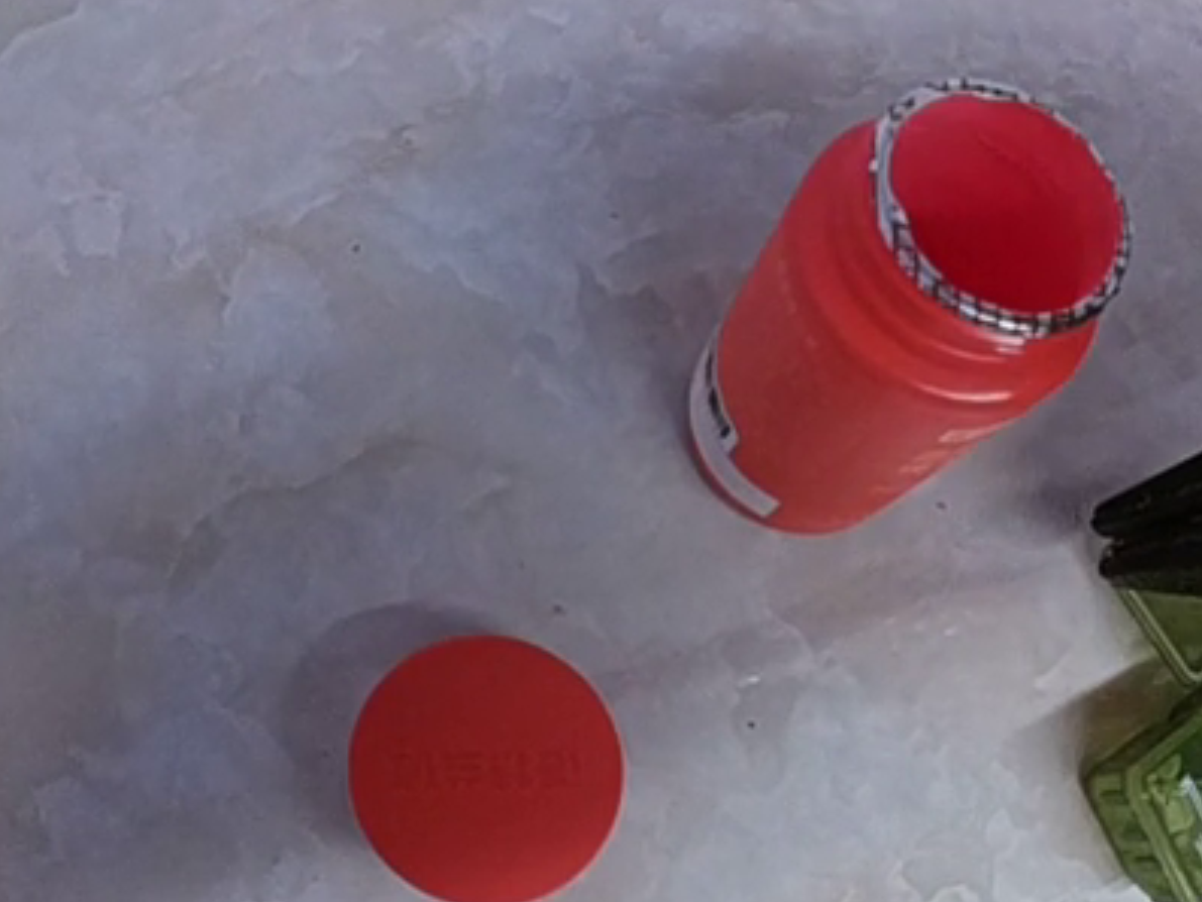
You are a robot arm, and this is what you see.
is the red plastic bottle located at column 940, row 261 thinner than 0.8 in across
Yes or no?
No.

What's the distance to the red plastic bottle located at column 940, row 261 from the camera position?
0.146 m.

